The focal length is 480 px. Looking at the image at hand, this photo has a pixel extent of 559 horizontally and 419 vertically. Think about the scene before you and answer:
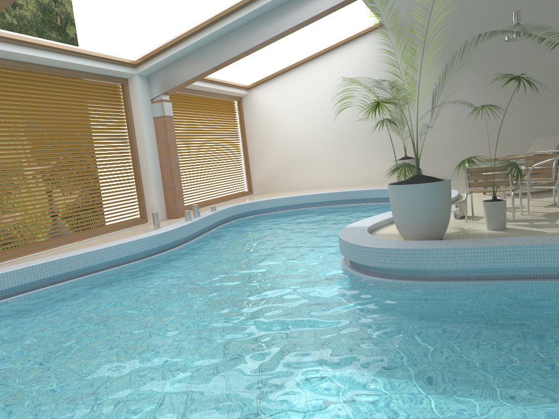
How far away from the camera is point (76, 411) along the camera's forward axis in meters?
2.82

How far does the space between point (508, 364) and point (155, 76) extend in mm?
9072

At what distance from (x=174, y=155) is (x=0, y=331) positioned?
6.31 meters

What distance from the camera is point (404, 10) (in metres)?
11.9

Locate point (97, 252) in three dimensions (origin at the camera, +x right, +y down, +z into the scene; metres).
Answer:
(-2.54, 0.61, 6.78)

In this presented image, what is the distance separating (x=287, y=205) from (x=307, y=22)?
14.8ft

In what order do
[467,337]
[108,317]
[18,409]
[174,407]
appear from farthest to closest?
[108,317], [467,337], [18,409], [174,407]

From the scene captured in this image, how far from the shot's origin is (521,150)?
40.2 ft

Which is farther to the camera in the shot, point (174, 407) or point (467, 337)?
point (467, 337)

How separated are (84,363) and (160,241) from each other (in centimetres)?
428

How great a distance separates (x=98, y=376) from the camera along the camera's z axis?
3.28 meters

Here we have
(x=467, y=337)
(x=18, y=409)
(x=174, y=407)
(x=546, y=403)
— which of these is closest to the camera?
(x=546, y=403)

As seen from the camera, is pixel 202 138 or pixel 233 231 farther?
pixel 202 138

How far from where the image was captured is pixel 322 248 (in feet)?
22.2

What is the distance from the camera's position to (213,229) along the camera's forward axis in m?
9.93

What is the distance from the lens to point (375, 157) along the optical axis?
13618 mm

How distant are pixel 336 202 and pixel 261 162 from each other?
386 centimetres

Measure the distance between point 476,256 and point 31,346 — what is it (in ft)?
12.9

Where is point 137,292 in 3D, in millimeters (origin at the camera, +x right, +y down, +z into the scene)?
(-1601, 937, 5451)

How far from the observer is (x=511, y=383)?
2588 millimetres

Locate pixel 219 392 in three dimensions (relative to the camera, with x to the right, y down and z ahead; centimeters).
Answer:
(-35, 108, 286)

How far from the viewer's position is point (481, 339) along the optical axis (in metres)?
3.20

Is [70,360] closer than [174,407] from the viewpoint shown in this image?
No
